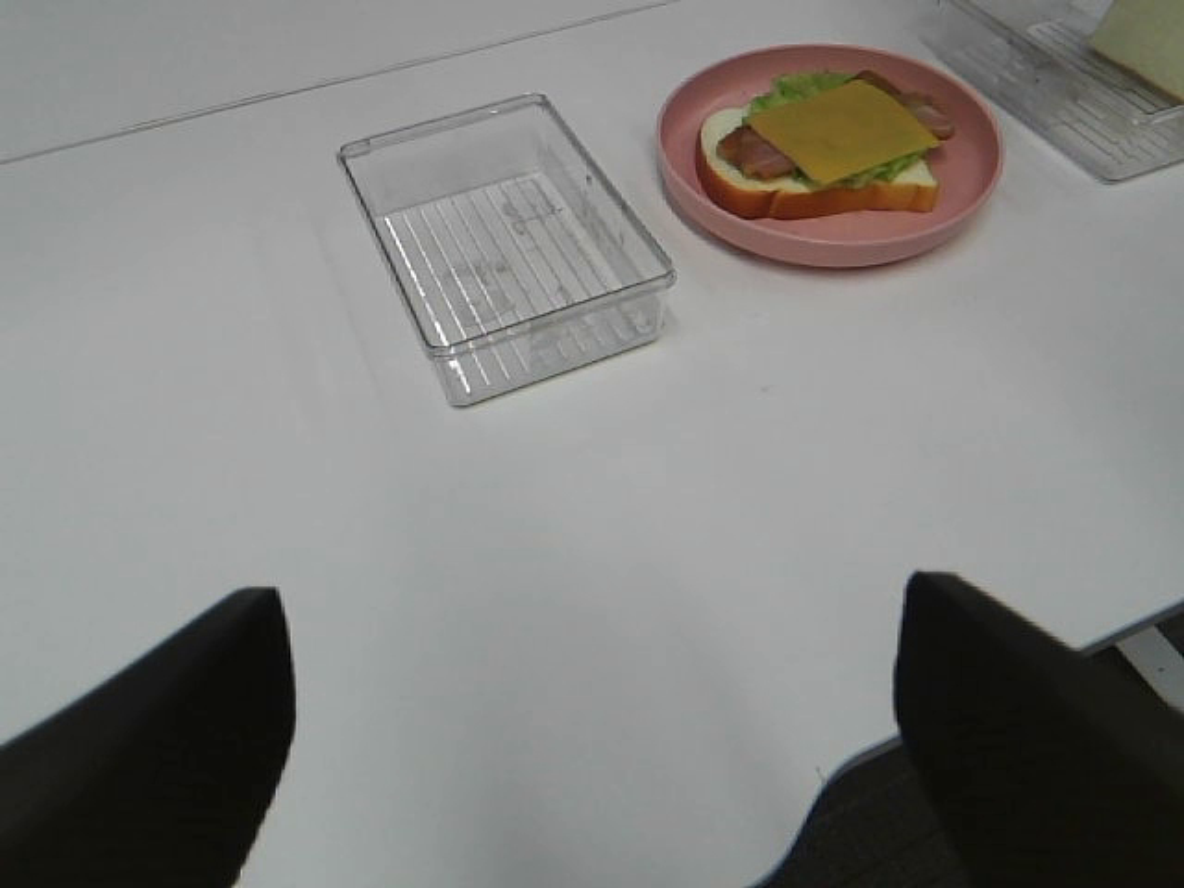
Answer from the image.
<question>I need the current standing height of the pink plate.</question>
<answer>It stands 3.0 cm high.</answer>
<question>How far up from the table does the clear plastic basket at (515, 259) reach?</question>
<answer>It's 4.5 cm tall.</answer>
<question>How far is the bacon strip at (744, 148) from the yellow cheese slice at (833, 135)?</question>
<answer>approx 5.4 cm</answer>
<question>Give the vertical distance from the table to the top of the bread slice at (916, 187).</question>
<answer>It reaches 2.4 cm.</answer>
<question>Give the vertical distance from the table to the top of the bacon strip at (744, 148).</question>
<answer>It reaches 3.2 cm.</answer>
